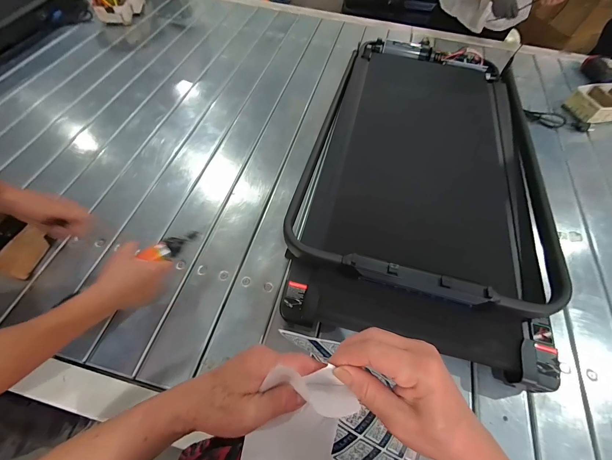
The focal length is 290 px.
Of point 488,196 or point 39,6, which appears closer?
point 488,196

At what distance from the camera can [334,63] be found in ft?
3.765

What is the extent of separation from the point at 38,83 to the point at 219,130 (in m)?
0.757

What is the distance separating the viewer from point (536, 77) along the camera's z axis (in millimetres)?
1195

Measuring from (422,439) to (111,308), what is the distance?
1.574ft

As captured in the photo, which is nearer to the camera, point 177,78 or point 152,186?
point 152,186

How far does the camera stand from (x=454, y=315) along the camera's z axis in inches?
20.96

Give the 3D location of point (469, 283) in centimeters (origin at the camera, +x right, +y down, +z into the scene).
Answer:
(28.6, 9.4, 51.4)

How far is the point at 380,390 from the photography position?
21.4 cm

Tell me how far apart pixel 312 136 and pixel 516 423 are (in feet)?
2.661

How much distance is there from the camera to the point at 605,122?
3.324 feet

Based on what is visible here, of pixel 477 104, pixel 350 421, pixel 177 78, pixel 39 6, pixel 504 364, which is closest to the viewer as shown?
pixel 350 421

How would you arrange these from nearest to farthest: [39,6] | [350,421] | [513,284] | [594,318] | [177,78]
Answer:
[350,421]
[513,284]
[594,318]
[177,78]
[39,6]

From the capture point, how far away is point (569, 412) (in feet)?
1.745

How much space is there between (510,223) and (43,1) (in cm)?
190.7

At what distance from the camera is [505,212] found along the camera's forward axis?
0.680 meters

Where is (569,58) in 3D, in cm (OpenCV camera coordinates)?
(113.5, -73.5, 126.1)

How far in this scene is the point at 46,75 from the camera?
1.081 m

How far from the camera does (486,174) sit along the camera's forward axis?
0.736 metres

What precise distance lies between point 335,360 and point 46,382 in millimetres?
582

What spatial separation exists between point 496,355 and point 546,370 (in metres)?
0.081

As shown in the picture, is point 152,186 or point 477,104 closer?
point 152,186

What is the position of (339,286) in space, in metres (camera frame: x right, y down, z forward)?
(0.064, 0.106, 0.553)
